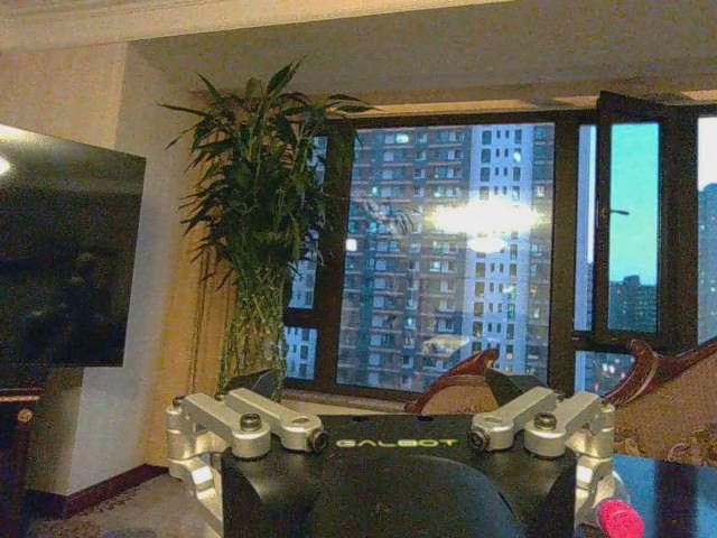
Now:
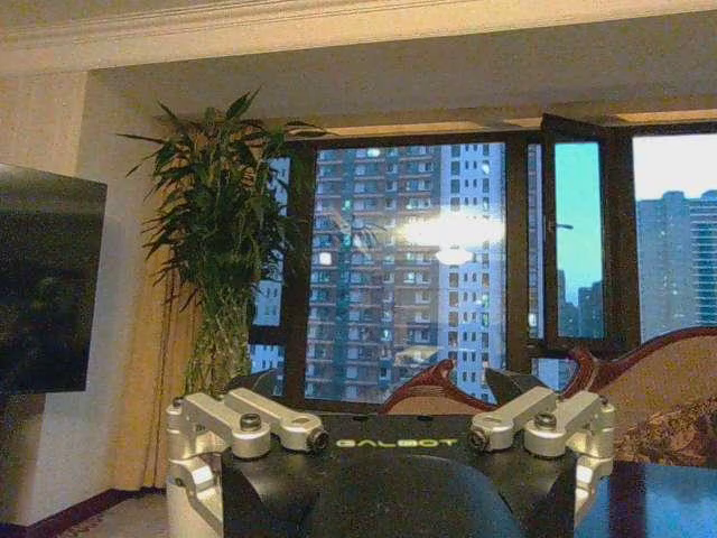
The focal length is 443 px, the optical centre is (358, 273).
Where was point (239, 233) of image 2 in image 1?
[278, 211]
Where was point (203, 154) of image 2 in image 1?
[243, 127]
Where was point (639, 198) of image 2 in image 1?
[705, 184]
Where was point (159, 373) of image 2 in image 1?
[193, 352]
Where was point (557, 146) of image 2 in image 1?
[614, 126]
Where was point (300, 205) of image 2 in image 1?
[340, 184]
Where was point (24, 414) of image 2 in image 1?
[62, 387]
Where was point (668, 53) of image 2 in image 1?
out of view
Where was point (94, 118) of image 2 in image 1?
[133, 90]
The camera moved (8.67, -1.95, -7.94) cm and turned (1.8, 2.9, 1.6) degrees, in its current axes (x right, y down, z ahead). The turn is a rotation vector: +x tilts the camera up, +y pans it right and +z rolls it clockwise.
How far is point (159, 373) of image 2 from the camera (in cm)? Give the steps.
Match in image 1: (193, 352)
Lens distortion: small
Without the rotation = (193, 352) rotated by (-1.8, -2.9, -1.6) degrees = (168, 373)
Disparity in x = 168 − 159 = 9 px, too small to triangulate
Depth by eye ≈ 243.3 cm
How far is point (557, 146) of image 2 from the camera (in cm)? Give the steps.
Match in image 1: (614, 126)
Lens distortion: small
Without the rotation = (614, 126) rotated by (-1.8, -2.9, -1.6) degrees = (579, 139)
Disparity in x = 579 − 557 = 22 px
Pixels from centre = 579 − 358 = 221 px
Depth = (focal length × move right − pixels from centre × move ahead) ÷ disparity = (443 × 8.67 − 221 × (-7.94)) ÷ 22 = (3840.81 − (-1754.74)) ÷ 22 = 5595.55 ÷ 22 = 254.3 cm
